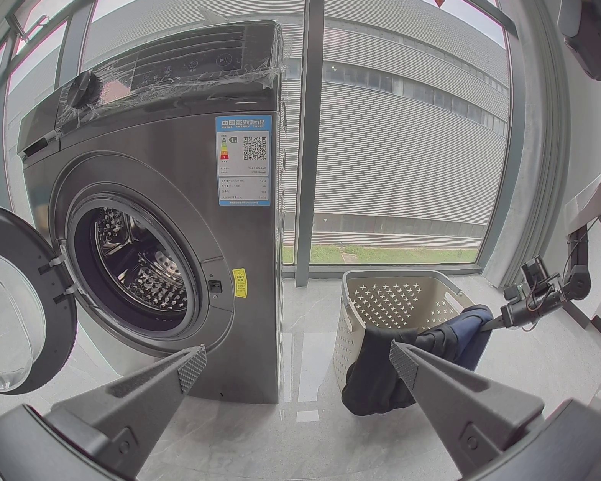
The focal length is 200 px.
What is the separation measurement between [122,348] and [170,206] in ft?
1.545

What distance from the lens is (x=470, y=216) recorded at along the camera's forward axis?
114.3 centimetres

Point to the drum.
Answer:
[136, 260]

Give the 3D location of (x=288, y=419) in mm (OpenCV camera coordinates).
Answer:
(-30, 518, 450)

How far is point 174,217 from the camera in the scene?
0.253 meters

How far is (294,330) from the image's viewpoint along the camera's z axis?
78.2 centimetres

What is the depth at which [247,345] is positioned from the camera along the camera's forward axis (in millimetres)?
353

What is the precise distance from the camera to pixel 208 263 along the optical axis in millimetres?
284

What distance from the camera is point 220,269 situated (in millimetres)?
286

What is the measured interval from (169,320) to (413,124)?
4.206 ft

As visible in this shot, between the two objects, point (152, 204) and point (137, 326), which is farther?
point (137, 326)

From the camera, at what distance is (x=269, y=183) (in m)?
0.235

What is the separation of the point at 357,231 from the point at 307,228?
0.343 meters

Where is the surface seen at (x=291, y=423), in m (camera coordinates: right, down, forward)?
(-0.021, 0.522, 0.439)

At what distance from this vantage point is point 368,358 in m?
0.360

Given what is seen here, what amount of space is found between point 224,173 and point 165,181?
0.087 meters

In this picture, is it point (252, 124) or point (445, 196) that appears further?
point (445, 196)

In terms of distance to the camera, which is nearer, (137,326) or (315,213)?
(137,326)
